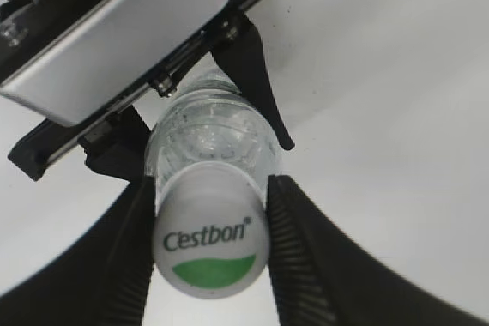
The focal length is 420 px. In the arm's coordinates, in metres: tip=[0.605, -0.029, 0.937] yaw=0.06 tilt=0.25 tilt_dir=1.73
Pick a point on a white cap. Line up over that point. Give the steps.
White cap: pixel (210, 241)
Where the gripper would land: (212, 207)
Gap right in the picture ≈ 0.000 m
Gap up in the picture ≈ 0.000 m
Picture right, in the arm's axes = (cos(yaw), sin(yaw)) = (cos(0.06), sin(0.06)) = (0.998, 0.060)
Picture up, in the arm's axes = (-sin(yaw), cos(yaw)) = (-0.060, 0.998)
Move = gap right * picture right + gap up * picture up = 0.000 * (0.998, 0.060) + 0.000 * (-0.060, 0.998) = (0.000, 0.000) m
Goal = tip + move = (0.605, -0.029) + (0.000, 0.000) = (0.605, -0.029) m
Length of the move = sqrt(0.000^2 + 0.000^2) = 0.000 m
Lined up to begin with (within 0.02 m)? 0.000 < 0.02, so yes
